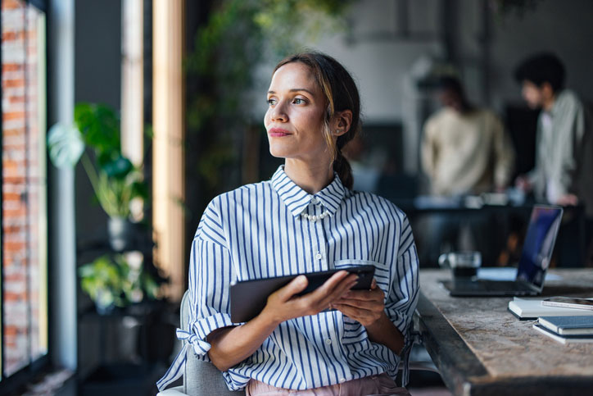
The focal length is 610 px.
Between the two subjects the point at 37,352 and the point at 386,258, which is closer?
the point at 386,258

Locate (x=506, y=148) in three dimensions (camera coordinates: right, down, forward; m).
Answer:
(1.68, -0.39, 4.91)

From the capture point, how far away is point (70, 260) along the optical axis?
2.82 metres

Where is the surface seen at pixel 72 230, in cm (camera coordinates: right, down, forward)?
(-103, 15, 281)

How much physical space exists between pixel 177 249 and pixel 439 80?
11.8 feet

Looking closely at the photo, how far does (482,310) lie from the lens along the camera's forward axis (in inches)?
53.9

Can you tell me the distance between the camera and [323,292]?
1.04 metres

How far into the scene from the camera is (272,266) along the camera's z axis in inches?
49.5

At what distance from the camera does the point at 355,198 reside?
1.40 m

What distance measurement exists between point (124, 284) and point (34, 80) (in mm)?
1006

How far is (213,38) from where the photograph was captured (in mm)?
4906

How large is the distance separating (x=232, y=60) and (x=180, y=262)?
190 centimetres

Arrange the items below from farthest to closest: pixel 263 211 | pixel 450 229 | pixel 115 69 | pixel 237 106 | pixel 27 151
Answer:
pixel 237 106 → pixel 450 229 → pixel 115 69 → pixel 27 151 → pixel 263 211

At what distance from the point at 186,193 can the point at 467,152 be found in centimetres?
234

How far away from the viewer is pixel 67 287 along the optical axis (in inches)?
111

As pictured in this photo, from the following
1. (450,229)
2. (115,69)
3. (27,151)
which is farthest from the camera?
(450,229)

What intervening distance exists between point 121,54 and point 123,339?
1.57 meters

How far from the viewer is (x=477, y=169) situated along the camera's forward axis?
499 centimetres

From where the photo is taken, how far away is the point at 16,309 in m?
2.59

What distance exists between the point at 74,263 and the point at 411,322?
194cm

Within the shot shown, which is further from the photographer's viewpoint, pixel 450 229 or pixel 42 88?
pixel 450 229

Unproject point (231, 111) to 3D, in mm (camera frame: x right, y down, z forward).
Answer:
(-589, -786, 5551)

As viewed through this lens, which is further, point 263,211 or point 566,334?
point 263,211
